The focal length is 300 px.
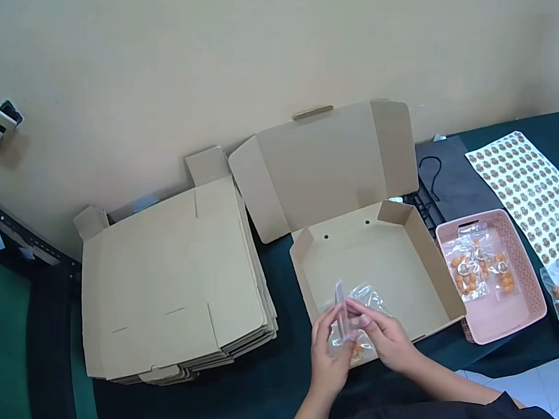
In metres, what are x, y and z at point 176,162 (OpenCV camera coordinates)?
(-0.263, -0.119, 0.712)

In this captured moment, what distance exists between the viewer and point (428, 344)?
575 mm

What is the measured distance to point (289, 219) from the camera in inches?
31.98

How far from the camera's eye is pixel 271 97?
27.77 inches

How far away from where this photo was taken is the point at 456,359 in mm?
573

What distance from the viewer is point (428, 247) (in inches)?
25.27

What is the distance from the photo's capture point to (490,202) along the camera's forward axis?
2.219 feet

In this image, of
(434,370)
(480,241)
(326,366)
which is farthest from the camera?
(480,241)

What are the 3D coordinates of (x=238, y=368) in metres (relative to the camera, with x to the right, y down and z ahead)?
(-0.111, 0.377, 0.632)

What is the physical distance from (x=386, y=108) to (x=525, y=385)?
4.860ft

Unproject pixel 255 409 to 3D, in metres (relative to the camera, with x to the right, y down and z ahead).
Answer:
(-0.081, 0.497, 0.618)

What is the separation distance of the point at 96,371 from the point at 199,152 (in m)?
0.569

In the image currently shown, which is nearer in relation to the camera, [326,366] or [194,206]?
[326,366]

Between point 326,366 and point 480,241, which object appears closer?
point 326,366

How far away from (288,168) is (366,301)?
386 mm

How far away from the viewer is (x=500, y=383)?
0.959 meters

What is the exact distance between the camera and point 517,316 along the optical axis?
1.769 ft

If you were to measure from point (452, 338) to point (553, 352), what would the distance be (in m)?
0.338

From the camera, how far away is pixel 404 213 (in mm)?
732

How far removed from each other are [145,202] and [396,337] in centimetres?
70.4

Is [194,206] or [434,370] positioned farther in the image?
[194,206]

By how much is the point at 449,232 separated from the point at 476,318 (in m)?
0.238

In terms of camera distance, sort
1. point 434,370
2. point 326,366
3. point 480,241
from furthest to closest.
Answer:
1. point 480,241
2. point 326,366
3. point 434,370
